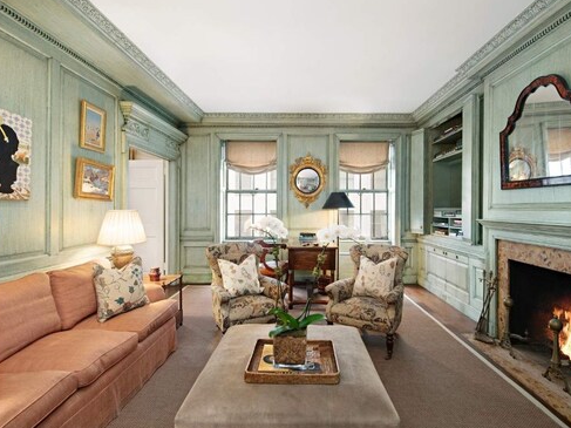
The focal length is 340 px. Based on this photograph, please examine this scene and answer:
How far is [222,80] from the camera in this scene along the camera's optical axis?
4248mm

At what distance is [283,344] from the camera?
1920mm

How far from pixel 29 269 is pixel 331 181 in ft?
13.7

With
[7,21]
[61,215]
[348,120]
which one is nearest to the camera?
[7,21]

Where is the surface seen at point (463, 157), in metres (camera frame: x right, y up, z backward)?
(2.27, 0.71, -4.21)

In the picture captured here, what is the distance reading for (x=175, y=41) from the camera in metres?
3.32

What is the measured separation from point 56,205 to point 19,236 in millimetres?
447

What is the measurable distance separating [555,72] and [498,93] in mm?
743

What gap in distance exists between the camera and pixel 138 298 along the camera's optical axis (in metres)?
2.95

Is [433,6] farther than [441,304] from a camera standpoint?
No

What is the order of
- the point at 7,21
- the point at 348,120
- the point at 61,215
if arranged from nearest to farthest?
the point at 7,21 → the point at 61,215 → the point at 348,120

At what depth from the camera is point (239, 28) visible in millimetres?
3009

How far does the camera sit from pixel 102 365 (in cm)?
204

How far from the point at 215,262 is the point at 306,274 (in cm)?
232

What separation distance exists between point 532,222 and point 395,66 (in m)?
2.13

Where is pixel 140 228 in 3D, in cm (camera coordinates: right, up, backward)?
(-147, -15, -359)

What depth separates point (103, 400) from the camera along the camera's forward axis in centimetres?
208

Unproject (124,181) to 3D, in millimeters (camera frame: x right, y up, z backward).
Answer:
(-1874, 384, -4144)

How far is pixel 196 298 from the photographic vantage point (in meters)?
4.93

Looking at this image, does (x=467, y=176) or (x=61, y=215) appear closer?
(x=61, y=215)

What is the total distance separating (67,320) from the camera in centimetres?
254

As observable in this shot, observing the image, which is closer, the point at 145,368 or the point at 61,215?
the point at 145,368

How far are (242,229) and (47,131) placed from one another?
346cm
